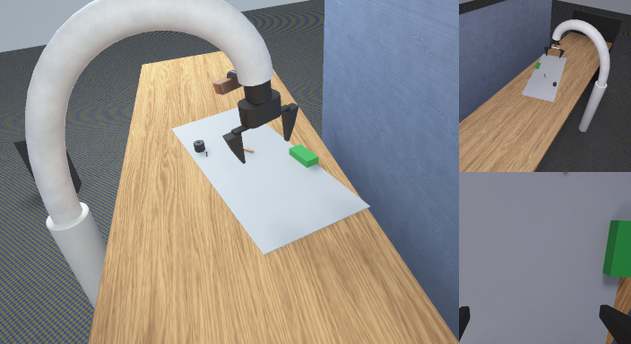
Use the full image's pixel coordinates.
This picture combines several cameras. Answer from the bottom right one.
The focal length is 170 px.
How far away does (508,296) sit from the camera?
0.738 feet

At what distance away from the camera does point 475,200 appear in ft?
0.63

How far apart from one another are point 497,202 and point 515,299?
0.13m

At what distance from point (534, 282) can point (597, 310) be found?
0.344 ft

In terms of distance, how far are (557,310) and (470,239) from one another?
15.5 centimetres

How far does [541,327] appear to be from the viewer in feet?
0.80

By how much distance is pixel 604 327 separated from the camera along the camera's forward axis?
0.27 meters

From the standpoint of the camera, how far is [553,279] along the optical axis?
232mm

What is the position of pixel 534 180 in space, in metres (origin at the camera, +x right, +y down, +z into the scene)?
(-0.013, -0.093, 0.200)

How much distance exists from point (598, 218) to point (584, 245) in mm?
39

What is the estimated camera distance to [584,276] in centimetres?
24.1

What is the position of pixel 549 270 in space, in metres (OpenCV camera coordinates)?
(0.006, 0.017, 0.229)

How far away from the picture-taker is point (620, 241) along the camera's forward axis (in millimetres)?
219

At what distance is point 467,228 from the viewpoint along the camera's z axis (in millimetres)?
196
